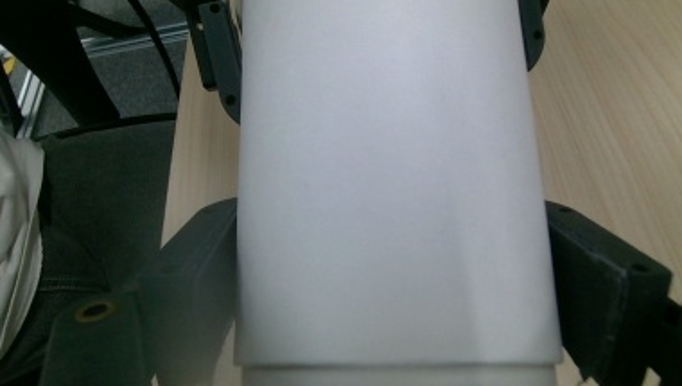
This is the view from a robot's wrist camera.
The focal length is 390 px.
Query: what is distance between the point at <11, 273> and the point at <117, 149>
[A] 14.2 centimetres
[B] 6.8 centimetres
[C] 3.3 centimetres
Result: A
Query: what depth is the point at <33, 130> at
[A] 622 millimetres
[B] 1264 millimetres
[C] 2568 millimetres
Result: B
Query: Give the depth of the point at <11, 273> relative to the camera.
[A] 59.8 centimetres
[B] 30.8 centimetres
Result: B
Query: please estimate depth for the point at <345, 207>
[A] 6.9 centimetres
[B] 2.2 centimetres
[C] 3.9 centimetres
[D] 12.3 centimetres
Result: A
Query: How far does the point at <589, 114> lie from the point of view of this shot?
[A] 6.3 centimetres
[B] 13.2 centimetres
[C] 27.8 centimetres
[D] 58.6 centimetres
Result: C
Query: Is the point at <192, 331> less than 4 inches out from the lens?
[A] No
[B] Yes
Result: B
